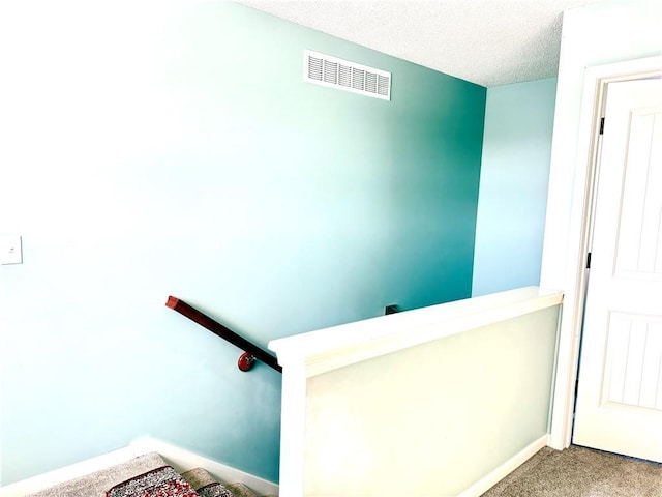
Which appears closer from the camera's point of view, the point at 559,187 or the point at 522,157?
the point at 559,187

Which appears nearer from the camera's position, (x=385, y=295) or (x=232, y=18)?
(x=232, y=18)

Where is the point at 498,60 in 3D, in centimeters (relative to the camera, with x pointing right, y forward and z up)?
(117, 310, 132)

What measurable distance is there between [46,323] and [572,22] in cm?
289

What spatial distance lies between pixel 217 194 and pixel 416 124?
1.73 metres

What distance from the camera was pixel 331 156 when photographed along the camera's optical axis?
9.27 ft

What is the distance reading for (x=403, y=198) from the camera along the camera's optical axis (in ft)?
10.9

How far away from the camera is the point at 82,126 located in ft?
6.19

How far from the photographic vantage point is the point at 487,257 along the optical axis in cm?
393

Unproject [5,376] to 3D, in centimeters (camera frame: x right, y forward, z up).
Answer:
(-131, 178, -52)

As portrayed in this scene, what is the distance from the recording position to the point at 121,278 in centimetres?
204

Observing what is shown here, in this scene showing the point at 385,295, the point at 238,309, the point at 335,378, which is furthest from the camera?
the point at 385,295

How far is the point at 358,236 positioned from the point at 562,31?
164 centimetres

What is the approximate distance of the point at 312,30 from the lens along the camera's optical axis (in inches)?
103

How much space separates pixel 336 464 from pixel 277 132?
1.80 m

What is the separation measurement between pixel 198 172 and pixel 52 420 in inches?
50.9

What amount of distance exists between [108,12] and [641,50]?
245cm

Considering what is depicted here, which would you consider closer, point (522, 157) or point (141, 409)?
point (141, 409)

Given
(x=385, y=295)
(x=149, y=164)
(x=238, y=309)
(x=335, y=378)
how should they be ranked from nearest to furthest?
(x=335, y=378) → (x=149, y=164) → (x=238, y=309) → (x=385, y=295)

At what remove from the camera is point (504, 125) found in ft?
12.5

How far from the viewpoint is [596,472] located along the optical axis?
2.18 metres

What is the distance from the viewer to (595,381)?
2.37m

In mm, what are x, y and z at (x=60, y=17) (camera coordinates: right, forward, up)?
(-1107, 1805, 946)
